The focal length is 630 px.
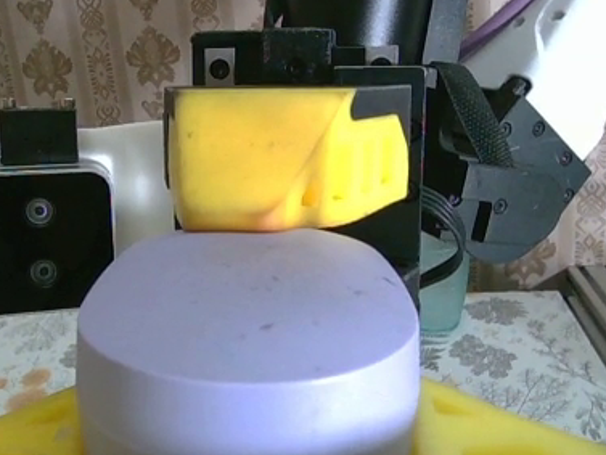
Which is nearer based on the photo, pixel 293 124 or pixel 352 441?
pixel 352 441

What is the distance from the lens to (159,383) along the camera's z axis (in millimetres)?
60

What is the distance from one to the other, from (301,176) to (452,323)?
0.59 meters

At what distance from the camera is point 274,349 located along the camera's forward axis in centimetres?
6.6

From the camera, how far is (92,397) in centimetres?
6.5

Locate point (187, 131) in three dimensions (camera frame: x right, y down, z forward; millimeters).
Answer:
(-19, -16, 99)

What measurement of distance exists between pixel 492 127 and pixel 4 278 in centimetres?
18.8

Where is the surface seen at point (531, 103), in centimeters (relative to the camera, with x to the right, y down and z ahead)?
(9.5, -5.2, 26.9)

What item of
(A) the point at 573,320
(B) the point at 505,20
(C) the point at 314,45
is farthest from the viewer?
(A) the point at 573,320

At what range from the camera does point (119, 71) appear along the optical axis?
740 mm

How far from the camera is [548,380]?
1.887 feet

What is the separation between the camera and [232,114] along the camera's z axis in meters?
0.10

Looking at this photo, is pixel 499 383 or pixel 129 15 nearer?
pixel 499 383

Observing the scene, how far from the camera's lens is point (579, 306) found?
69.4cm

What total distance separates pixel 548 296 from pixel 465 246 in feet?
1.64

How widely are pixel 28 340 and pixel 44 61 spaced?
340mm

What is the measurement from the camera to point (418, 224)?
0.17m

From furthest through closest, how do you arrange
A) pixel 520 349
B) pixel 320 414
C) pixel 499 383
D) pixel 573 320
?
pixel 573 320
pixel 520 349
pixel 499 383
pixel 320 414

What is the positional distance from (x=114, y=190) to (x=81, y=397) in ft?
0.40

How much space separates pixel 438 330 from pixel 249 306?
60.7 cm

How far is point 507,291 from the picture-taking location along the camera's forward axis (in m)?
0.79

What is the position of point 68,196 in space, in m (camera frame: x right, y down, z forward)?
(-0.067, -0.009, 0.174)

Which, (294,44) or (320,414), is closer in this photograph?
(320,414)
